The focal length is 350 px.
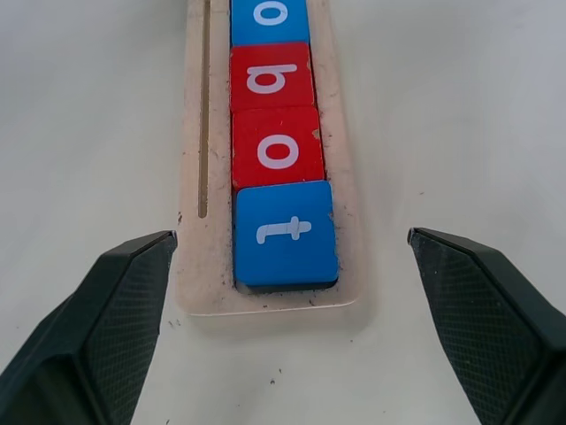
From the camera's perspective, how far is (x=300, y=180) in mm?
124

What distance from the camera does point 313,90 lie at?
145 mm

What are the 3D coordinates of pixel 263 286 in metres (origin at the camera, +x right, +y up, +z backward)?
(-0.004, -0.024, -0.114)

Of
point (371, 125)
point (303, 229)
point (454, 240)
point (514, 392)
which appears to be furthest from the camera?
point (371, 125)

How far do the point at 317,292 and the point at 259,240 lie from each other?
2.6cm

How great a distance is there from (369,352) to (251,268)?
0.183ft

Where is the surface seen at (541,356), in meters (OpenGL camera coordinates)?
(0.043, -0.023, -0.056)

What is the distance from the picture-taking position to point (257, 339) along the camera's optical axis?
0.436 feet

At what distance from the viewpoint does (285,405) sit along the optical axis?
4.91 inches

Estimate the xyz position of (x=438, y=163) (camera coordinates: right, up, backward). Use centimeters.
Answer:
(7.0, 2.2, -15.2)

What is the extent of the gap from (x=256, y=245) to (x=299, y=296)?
2.2 cm

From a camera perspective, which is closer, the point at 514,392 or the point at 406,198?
the point at 514,392

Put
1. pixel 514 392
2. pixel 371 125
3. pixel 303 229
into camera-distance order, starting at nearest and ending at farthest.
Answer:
pixel 514 392 → pixel 303 229 → pixel 371 125

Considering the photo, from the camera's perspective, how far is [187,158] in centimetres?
14.1

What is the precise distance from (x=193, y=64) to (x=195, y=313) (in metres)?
0.111

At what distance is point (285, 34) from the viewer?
0.153m

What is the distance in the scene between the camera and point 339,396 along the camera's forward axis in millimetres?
124

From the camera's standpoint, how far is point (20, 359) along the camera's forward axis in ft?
0.183

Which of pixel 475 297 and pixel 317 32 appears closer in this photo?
pixel 475 297

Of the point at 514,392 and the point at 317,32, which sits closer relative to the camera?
the point at 514,392

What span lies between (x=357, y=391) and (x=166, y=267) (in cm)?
8.2

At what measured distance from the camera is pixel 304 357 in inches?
5.10
